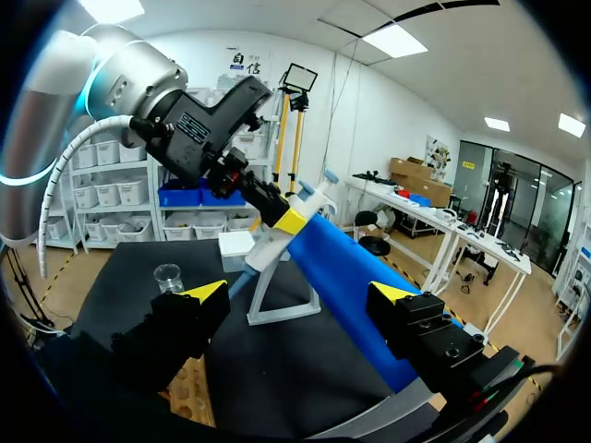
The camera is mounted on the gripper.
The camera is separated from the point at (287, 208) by 18cm.
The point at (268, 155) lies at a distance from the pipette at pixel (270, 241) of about 203cm.
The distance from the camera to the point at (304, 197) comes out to 22cm.
